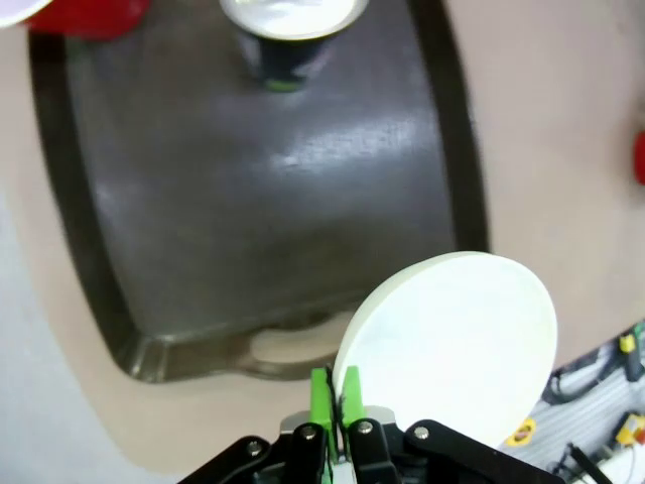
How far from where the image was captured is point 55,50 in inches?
7.01

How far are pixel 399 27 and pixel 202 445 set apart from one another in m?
0.378

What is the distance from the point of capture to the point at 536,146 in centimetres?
26.3

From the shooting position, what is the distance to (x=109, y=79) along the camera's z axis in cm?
19.6

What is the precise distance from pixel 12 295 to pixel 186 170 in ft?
0.584

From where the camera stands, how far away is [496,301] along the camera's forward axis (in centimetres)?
15.2

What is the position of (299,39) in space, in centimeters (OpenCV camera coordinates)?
(-0.5, -7.3, 11.3)

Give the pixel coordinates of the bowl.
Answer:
[454, 338]

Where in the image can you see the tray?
(262, 202)

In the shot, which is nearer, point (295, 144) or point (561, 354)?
point (295, 144)

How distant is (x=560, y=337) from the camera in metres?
0.317

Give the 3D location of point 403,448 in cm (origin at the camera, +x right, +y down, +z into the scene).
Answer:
(2.4, 5.4, 8.8)

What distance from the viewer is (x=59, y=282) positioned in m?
0.226

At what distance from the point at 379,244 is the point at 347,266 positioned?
0.093 ft

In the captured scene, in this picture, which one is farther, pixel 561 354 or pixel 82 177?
pixel 561 354

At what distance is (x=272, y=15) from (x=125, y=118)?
14.9cm

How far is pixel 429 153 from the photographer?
24.5 centimetres

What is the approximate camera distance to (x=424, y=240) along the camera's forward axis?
0.264 m

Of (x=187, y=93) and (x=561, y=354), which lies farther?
(x=561, y=354)
